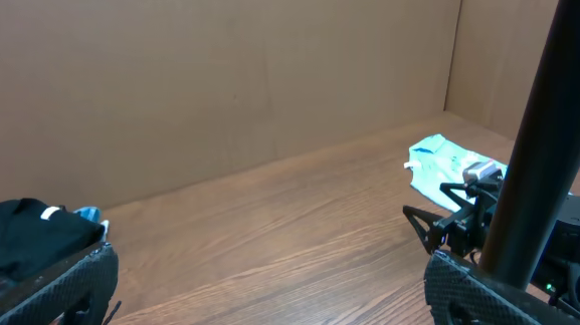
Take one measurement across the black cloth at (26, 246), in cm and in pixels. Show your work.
Real span ≈ 17.5 cm
Endpoints: (13, 278), (45, 203)
Span in the image = √((45 − 13)² + (278 − 203)²) = 82 px
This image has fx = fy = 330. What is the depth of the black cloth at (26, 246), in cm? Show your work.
Distance from the camera = focal length × real span / span in the image = 330 × 17.5 / 82 = 70.4 cm
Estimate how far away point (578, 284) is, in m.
0.349
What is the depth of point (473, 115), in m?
1.113
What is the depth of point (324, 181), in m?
0.933
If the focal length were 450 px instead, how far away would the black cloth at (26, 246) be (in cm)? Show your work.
Distance from the camera = focal length × real span / span in the image = 450 × 17.5 / 82 = 96.0 cm
